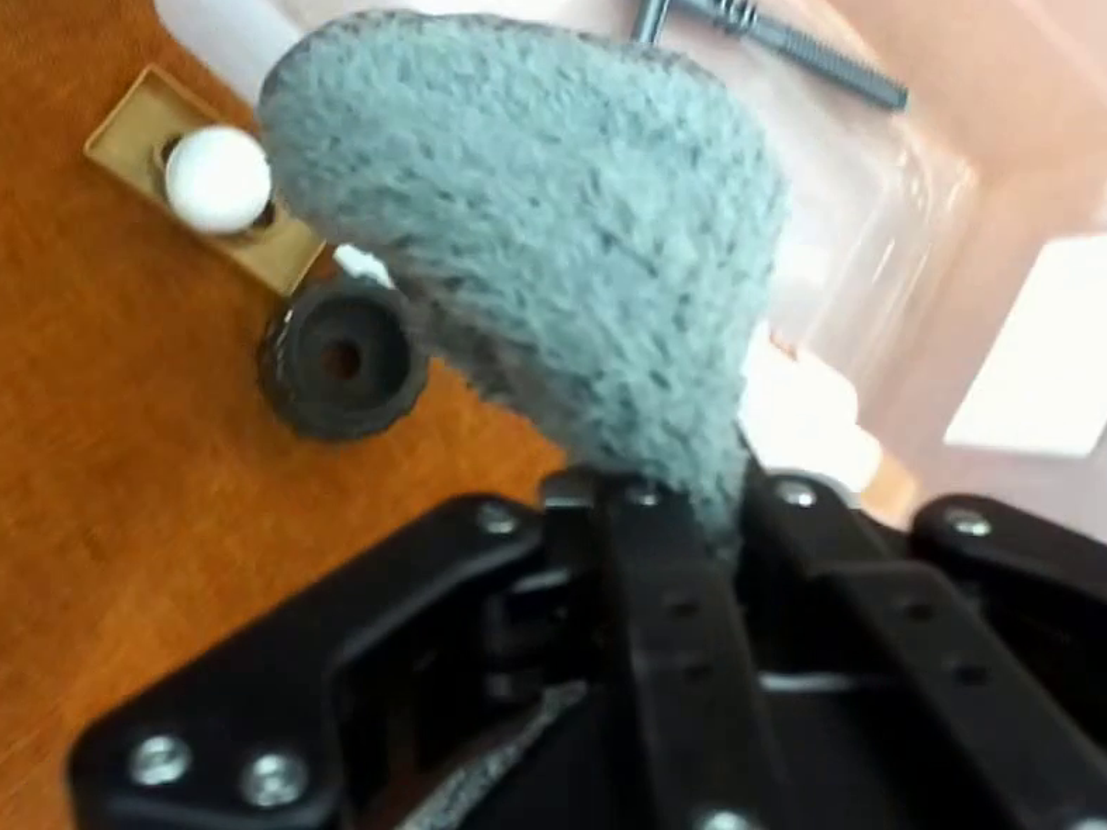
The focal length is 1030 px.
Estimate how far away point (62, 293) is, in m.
0.349
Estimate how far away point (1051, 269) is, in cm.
44.9
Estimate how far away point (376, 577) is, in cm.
10.9
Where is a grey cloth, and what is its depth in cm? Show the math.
Location: (530, 156)
Opposite edges: (318, 29), (745, 345)
Size in the image = √((745 - 318)² + (345 - 29)²) = 531 px
True size ≈ 7.2 cm
Distance = focal length · true size / size in the image = 1030 · 7.2 / 531 = 14.0 cm
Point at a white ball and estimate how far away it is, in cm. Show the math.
Location: (218, 173)
Opposite edges: (218, 125), (218, 234)
Size in the image = 234 - 125 = 109 px
True size ≈ 3.6 cm
Distance = focal length · true size / size in the image = 1030 · 3.6 / 109 = 34.0 cm
